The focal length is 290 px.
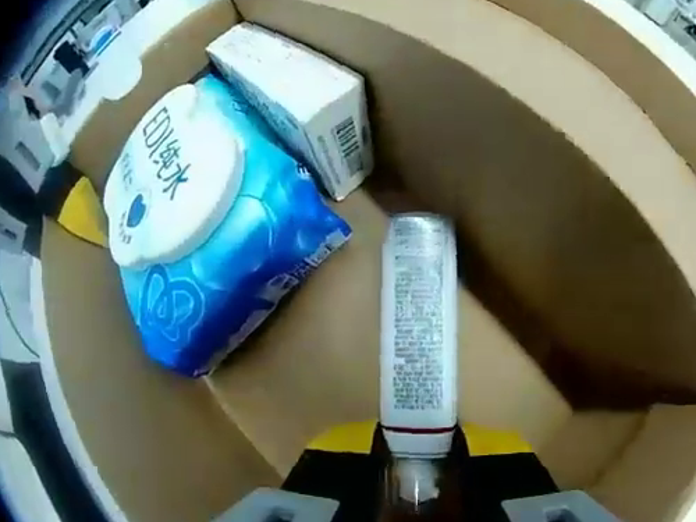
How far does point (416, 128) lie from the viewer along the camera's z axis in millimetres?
89

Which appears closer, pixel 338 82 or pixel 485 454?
pixel 485 454

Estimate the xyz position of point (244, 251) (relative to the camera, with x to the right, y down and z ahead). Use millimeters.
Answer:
(-35, -4, 96)

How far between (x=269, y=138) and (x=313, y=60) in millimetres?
39

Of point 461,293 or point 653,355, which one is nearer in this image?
point 653,355

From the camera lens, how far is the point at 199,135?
101 mm

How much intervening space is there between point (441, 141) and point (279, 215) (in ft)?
0.188

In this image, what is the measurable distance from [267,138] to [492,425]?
16.1 centimetres

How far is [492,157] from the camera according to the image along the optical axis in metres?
0.070

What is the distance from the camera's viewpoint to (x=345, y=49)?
84mm

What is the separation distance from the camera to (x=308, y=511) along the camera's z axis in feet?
0.166

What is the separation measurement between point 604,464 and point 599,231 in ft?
0.271

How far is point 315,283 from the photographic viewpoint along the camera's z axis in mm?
137

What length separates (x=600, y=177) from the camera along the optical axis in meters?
0.043

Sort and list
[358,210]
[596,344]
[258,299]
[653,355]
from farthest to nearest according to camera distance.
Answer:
[358,210]
[258,299]
[596,344]
[653,355]

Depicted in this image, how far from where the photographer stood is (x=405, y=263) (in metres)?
0.100

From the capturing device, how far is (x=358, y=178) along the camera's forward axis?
138 millimetres

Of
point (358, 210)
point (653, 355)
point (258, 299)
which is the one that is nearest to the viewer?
point (653, 355)

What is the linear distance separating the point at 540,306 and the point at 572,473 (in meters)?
0.071

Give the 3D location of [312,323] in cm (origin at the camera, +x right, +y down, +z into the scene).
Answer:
(-1.7, 2.8, 13.3)

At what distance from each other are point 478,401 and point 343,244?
96 millimetres

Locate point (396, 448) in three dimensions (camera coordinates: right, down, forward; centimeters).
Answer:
(1.4, 6.6, 8.7)

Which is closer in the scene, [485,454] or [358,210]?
[485,454]
